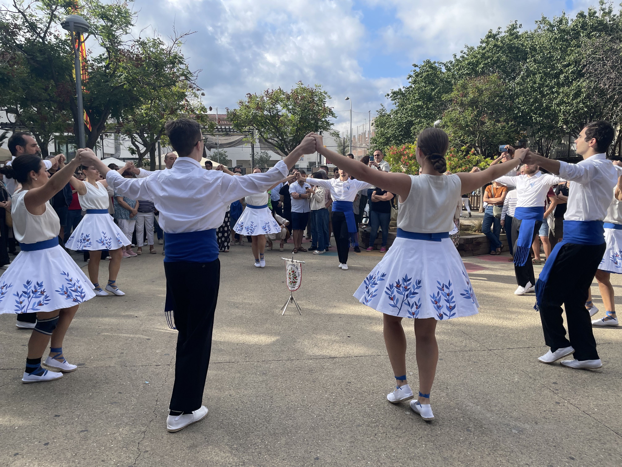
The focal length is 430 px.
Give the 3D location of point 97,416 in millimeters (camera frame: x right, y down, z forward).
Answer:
(-1498, 1288, 3031)

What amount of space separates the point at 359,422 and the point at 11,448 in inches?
86.6

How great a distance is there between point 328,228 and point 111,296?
218 inches

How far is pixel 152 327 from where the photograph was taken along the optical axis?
4965mm

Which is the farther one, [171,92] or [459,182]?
[171,92]

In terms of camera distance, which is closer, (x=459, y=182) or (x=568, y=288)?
(x=459, y=182)

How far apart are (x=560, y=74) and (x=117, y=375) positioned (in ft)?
90.8

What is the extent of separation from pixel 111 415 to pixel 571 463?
9.82 feet

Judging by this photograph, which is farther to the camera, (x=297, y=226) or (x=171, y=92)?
(x=171, y=92)

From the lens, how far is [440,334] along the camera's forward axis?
4.82m

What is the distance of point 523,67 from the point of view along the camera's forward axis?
2909 cm

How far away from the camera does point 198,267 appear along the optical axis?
290 cm

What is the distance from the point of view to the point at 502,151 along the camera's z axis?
4.44 metres

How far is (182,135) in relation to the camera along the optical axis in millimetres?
2934

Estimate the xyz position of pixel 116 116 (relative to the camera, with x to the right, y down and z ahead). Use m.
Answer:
(-6.11, -3.68, 13.57)

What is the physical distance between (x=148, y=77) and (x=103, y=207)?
8817mm

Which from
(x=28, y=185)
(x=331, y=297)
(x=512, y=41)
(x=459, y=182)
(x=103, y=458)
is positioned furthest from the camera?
(x=512, y=41)

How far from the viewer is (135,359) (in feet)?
13.3

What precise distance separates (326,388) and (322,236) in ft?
23.2

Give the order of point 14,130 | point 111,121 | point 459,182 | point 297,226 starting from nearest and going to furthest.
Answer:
point 459,182
point 297,226
point 14,130
point 111,121

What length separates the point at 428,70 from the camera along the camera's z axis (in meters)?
34.8

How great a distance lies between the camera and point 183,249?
114 inches

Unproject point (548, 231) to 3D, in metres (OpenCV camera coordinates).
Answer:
(4.47, -0.03, 8.12)
